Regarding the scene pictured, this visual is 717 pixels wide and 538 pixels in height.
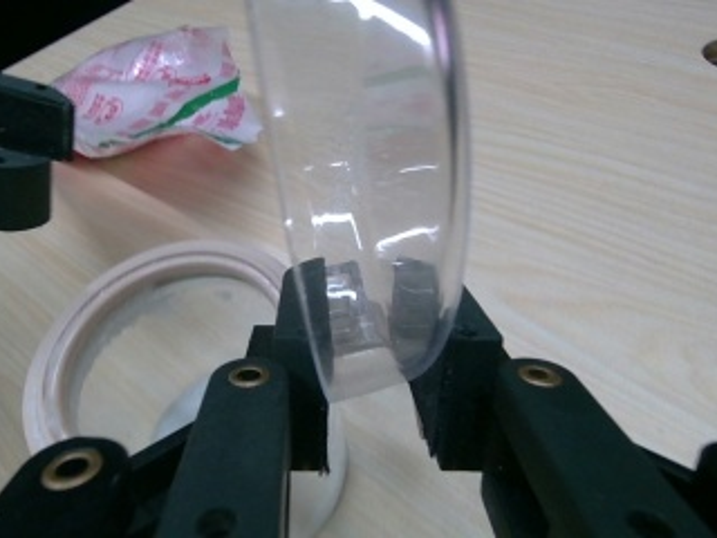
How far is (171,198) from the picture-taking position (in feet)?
0.998

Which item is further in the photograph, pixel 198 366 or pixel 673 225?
pixel 673 225

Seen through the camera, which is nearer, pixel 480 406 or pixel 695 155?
pixel 480 406

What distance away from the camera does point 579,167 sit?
0.968 ft

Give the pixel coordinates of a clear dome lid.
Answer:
[364, 169]

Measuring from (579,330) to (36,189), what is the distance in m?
0.219

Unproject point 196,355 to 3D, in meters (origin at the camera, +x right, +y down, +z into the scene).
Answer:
(-0.079, 0.042, 0.231)

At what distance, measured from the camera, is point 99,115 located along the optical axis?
27.4 centimetres

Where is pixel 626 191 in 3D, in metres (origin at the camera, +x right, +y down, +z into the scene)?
(0.148, -0.043, 0.280)

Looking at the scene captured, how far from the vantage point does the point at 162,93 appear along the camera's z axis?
26.2 centimetres

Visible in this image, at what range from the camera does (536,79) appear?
1.168 feet

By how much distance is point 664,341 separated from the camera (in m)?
0.221

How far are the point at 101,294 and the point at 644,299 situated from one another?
23.0 centimetres

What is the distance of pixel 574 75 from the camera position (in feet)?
1.169

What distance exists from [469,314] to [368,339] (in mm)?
18

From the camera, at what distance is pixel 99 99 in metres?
0.281

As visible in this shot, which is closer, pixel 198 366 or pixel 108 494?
pixel 108 494

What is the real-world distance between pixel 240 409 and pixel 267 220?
230 millimetres
